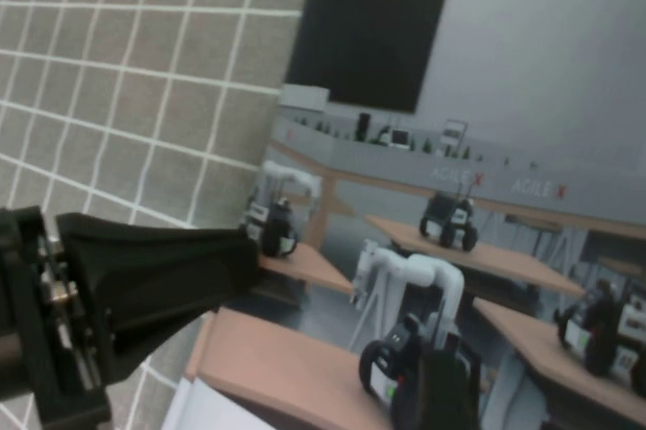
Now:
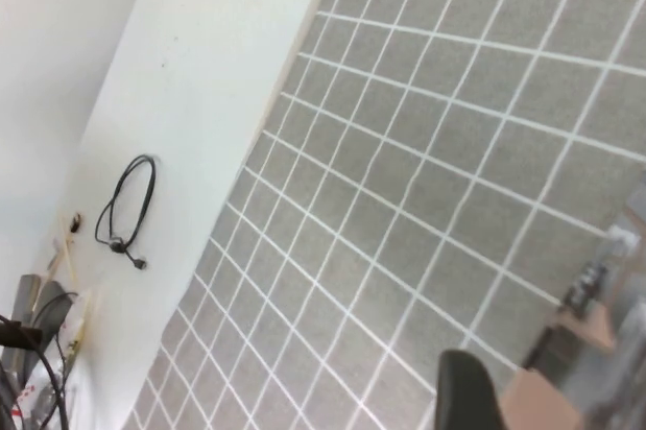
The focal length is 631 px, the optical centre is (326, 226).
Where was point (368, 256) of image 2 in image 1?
hidden
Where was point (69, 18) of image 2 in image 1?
out of view
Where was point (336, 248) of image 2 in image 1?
hidden
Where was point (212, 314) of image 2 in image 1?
out of view
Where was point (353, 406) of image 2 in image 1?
hidden
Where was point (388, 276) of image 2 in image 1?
hidden
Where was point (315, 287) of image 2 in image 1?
hidden
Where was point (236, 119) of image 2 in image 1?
out of view
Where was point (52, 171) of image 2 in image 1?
out of view
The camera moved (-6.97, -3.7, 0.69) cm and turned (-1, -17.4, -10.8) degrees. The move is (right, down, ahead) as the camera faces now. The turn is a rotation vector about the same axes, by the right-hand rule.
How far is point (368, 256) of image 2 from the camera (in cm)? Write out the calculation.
In image 1: hidden, so can't triangulate
Estimated depth ≈ 43.8 cm
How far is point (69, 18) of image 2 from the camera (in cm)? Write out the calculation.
In image 1: out of view, so can't triangulate
Estimated depth ≈ 100.6 cm
